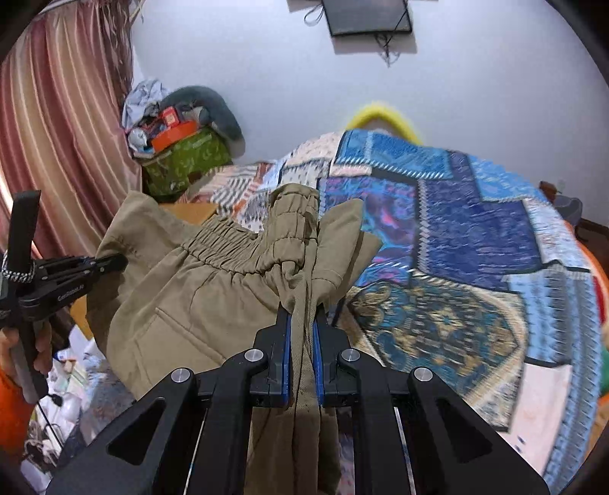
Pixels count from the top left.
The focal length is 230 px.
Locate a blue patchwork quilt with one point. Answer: (475,236)
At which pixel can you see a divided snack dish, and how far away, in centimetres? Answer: There isn't a divided snack dish in this view.
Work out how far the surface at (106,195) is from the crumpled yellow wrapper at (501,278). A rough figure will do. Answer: I can't tell, because I don't see any crumpled yellow wrapper.
